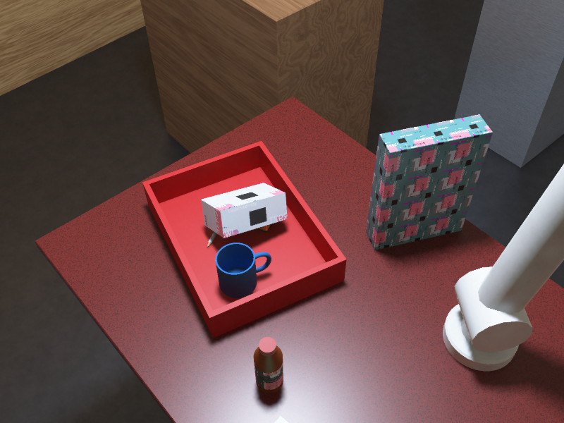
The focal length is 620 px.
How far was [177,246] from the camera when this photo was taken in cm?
128.5

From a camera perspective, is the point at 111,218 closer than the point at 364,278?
No

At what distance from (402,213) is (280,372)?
42.1 centimetres

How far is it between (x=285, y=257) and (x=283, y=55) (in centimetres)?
80.5

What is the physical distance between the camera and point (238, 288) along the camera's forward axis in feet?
4.130

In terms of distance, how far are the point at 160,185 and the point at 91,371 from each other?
3.366 feet

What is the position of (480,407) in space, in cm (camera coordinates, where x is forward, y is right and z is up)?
(112.6, 36.0, -35.6)

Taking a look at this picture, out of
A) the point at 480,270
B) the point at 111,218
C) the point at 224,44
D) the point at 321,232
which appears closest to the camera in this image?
the point at 480,270

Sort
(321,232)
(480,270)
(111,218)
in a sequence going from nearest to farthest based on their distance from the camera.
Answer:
(480,270)
(321,232)
(111,218)

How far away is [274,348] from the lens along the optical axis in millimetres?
1059

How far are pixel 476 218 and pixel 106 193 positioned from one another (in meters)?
1.585

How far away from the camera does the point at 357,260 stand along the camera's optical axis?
1348 mm

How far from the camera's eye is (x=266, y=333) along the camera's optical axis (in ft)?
4.042

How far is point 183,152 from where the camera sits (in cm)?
287.2

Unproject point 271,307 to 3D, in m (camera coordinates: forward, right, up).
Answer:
(1.250, -0.022, -0.194)

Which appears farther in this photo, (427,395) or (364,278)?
(364,278)

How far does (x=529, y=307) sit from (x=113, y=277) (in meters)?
0.870

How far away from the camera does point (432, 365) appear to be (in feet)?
3.877

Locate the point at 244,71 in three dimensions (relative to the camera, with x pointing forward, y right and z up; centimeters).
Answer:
(209.5, -12.7, 47.3)

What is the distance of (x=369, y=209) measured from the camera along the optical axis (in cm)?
133.5

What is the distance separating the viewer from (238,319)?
122.4cm

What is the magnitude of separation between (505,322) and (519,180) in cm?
182.4

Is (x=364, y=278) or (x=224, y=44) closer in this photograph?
(x=364, y=278)
